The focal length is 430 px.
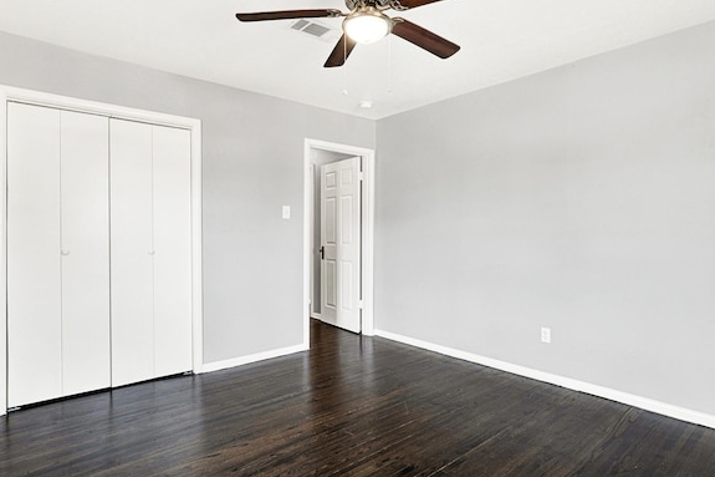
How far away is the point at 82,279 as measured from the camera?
3.09 metres

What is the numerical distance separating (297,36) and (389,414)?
8.43ft

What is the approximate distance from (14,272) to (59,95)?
4.09 ft

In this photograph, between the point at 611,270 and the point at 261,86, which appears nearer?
the point at 611,270

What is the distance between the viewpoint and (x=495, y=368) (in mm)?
3810

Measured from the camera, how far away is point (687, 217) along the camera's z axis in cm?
279

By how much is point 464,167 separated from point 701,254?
6.26 feet

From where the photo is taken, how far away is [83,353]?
10.2 ft

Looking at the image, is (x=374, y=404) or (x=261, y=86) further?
(x=261, y=86)

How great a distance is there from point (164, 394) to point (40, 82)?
2357 mm

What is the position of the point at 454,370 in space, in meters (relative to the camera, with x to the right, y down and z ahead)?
(0.84, 1.15, 3.75)

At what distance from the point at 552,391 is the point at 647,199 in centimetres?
154

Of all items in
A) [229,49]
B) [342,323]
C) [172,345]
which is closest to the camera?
[229,49]

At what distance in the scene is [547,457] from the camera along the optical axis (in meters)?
2.37

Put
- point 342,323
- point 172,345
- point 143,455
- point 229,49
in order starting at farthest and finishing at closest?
1. point 342,323
2. point 172,345
3. point 229,49
4. point 143,455

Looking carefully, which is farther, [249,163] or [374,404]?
[249,163]

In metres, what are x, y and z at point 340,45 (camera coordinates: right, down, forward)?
(-0.09, -1.02, 2.28)

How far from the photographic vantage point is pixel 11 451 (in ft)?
7.62

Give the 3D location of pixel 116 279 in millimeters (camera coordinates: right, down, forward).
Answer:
(-1855, 315, 3250)

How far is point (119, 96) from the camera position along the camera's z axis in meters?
3.19

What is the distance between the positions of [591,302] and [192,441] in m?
2.89

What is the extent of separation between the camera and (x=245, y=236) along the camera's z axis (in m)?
3.89

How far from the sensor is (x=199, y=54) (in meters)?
3.08
